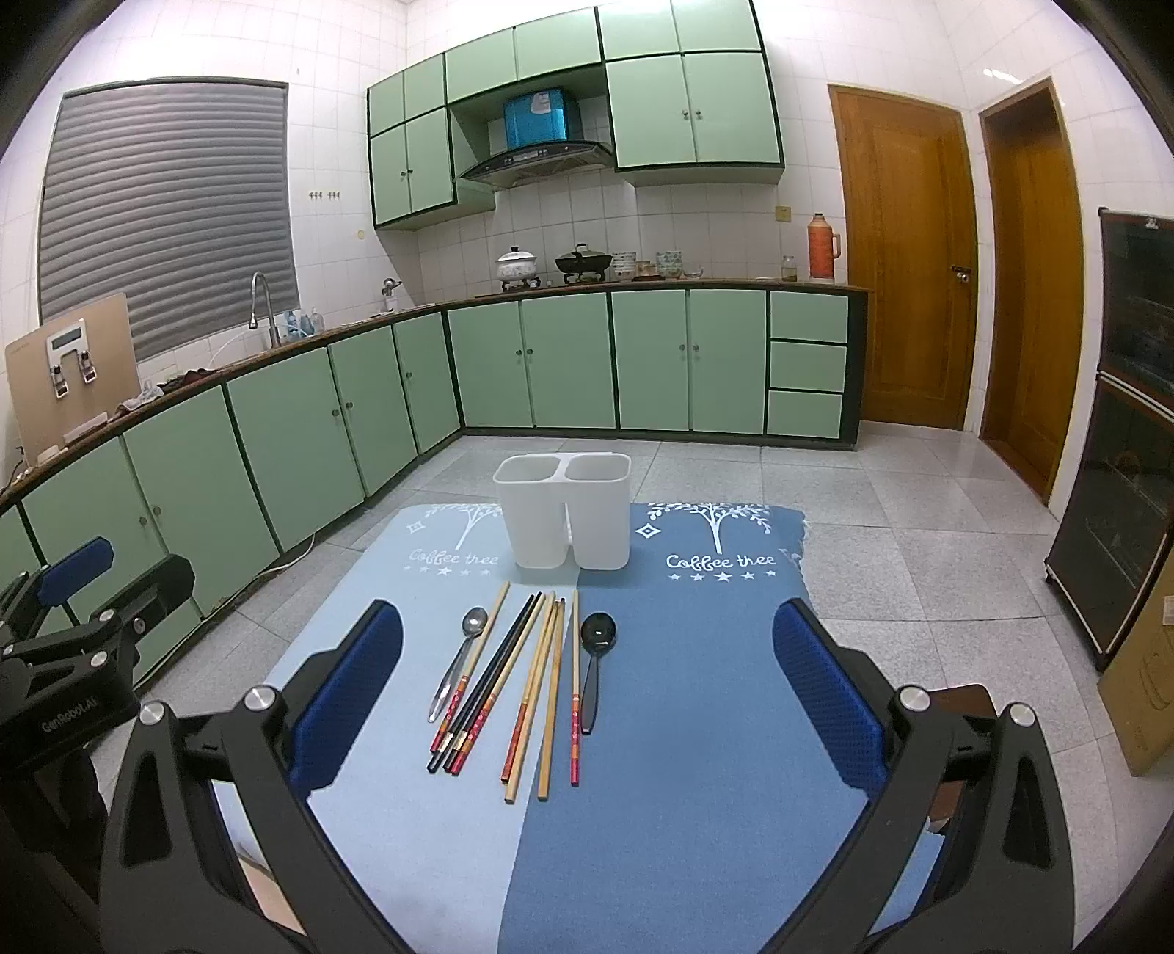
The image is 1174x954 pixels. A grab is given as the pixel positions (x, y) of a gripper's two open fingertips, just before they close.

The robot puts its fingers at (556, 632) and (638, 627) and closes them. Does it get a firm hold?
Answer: Yes

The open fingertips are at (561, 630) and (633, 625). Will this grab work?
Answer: Yes

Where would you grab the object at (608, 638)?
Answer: [[569, 637], [626, 631]]

